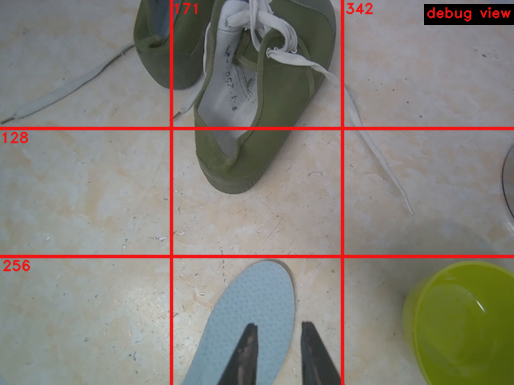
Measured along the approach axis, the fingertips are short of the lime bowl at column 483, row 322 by 3.0 in.
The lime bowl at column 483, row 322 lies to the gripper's right.
